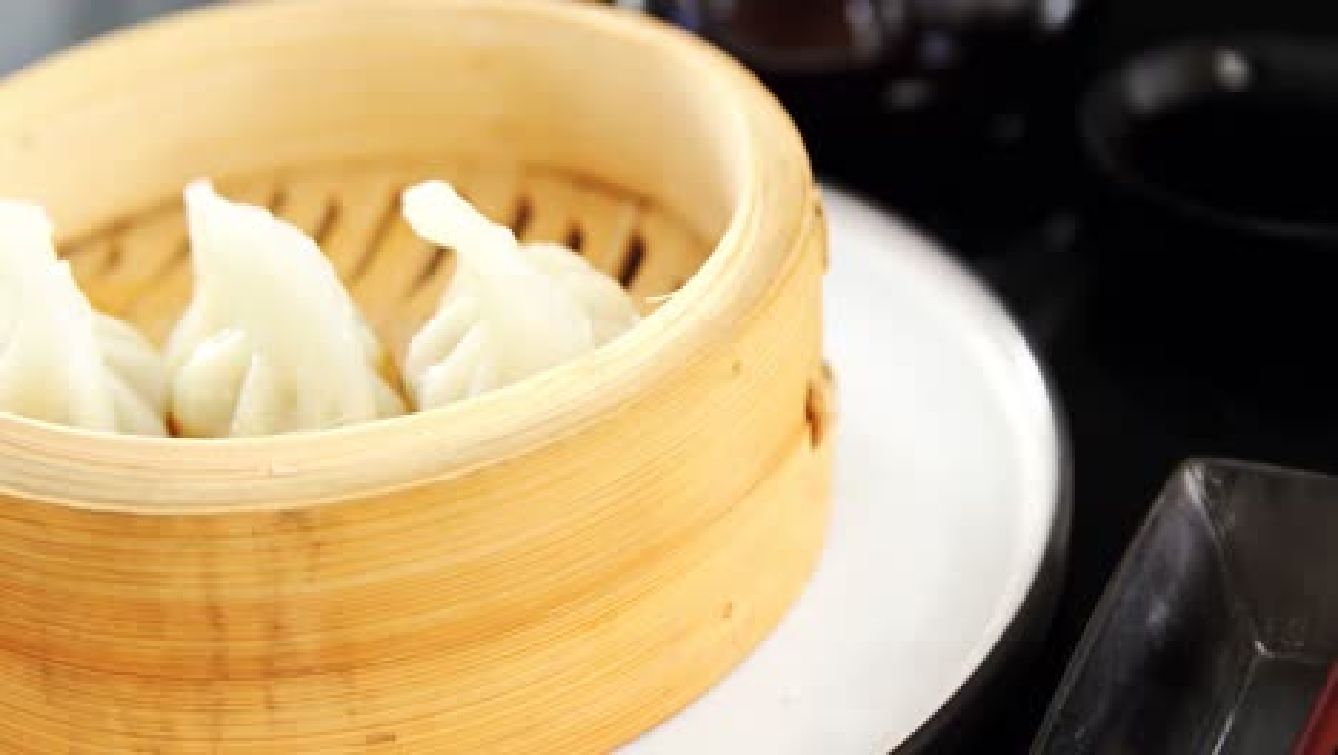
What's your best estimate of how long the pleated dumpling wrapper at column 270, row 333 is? approximately 50mm
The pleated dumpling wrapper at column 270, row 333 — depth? approximately 509mm
